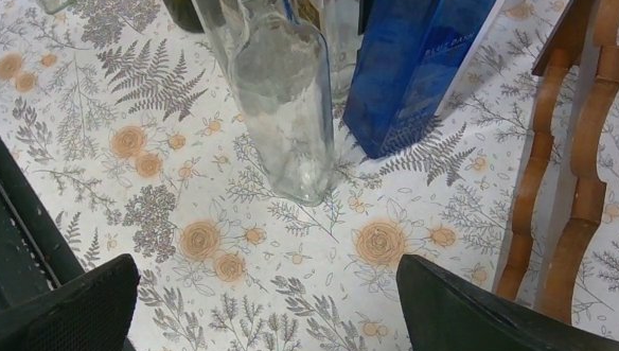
<question>Find the difference in distance from the camera, the spot at pixel (123,126) versus the spot at pixel (561,263). Measure in inches. Digits only.</question>
<answer>9.0</answer>
<question>Q: distance between the spot at pixel (561,263) and the spot at pixel (236,199) in inches? Digits only.</question>
<answer>11.2</answer>
<question>Now find how far the spot at pixel (402,332) is from the spot at pixel (558,215). Measure in inches. Digits only.</question>
<answer>6.5</answer>
<question>Please report the distance between the lens and the spot at pixel (558,215). Measure in inches. Digits only.</question>
<answer>11.4</answer>
<question>Who's closer to the camera, the spot at pixel (14,41) or the spot at pixel (236,199)?</question>
<answer>spot at pixel (236,199)</answer>
<question>What distance separates the spot at pixel (402,332) from the camera in inches? Digits only.</question>
<answer>15.4</answer>
<question>What's the distance between the spot at pixel (123,126) and the spot at pixel (14,41) in inches? Digits only.</question>
<answer>8.8</answer>
<question>Please report the distance between the lens and the spot at pixel (595,275). Measure in inches. Digits only.</question>
<answer>15.7</answer>
